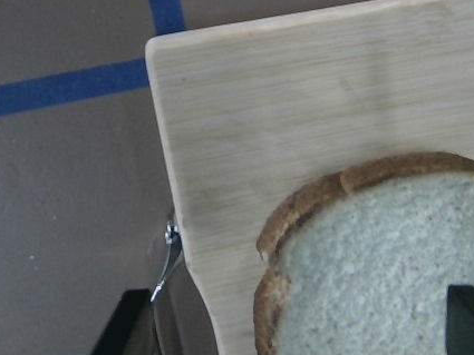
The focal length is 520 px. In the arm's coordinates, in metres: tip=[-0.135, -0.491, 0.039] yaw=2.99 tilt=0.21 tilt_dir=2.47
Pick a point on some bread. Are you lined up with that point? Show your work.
Bread: at (365, 248)
Where the gripper would land: (287, 283)
Error right in the picture ≈ 0.028 m
Error up in the picture ≈ 0.009 m
Picture right, in the arm's axes = (cos(yaw), sin(yaw)) = (cos(2.99), sin(2.99)) = (-0.989, 0.151)
Picture up, in the arm's axes = (-sin(yaw), cos(yaw)) = (-0.151, -0.989)
Move = error right × picture right + error up × picture up = 0.028 × (-0.989, 0.151) + 0.009 × (-0.151, -0.989) = (-0.029, -0.005) m
Target = tip + move = (-0.135, -0.491) + (-0.029, -0.005) = (-0.164, -0.496) m
Length of the move = √((-0.029)² + (-0.005)²) = 0.029 m
Lined up (within 0.02 m)? 0.029 ≥ 0.02, so no
